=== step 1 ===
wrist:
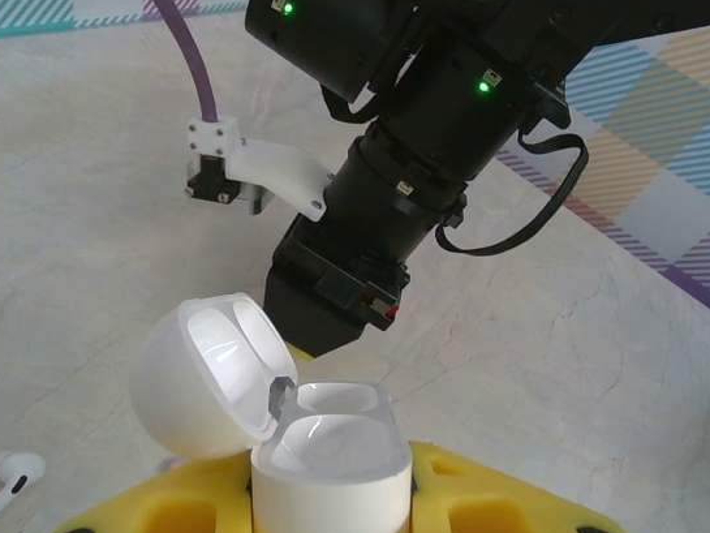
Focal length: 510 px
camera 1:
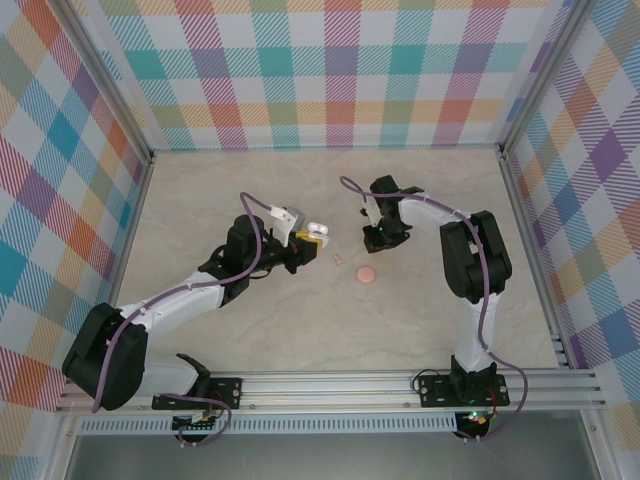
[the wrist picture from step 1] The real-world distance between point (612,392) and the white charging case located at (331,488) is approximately 43 cm.
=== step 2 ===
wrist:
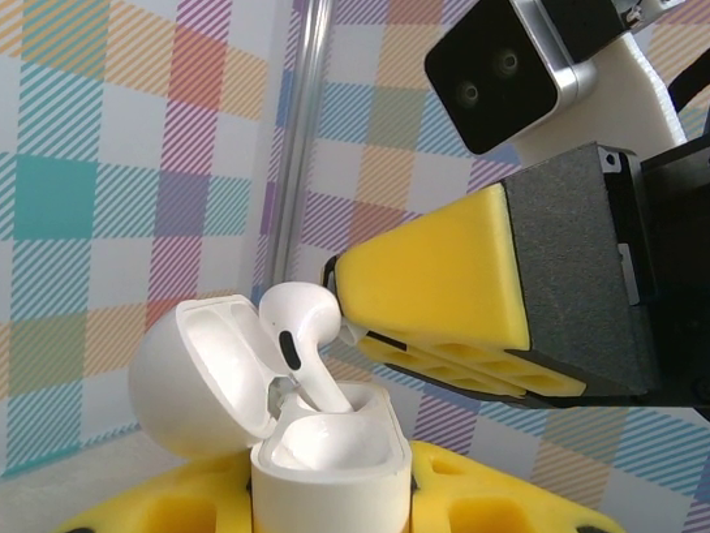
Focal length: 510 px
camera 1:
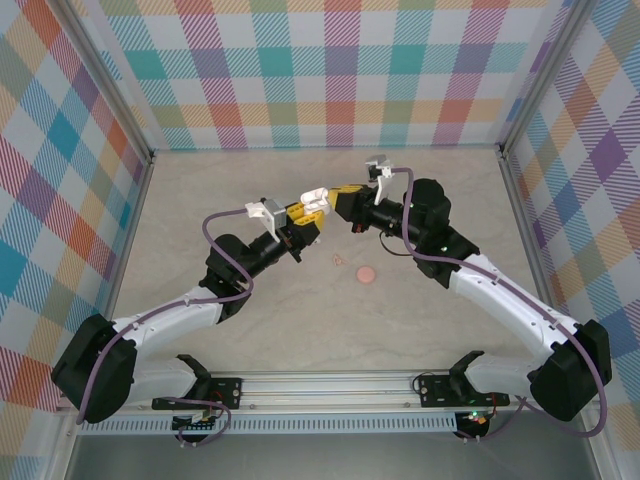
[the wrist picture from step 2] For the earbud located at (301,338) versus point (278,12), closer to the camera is the earbud located at (301,338).
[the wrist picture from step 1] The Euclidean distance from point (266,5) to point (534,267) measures 38 cm.
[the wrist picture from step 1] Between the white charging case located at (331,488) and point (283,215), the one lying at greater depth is point (283,215).
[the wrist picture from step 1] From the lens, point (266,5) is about 21 cm away.
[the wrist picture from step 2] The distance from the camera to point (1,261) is 50 cm.
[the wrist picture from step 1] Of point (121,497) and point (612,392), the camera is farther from point (612,392).
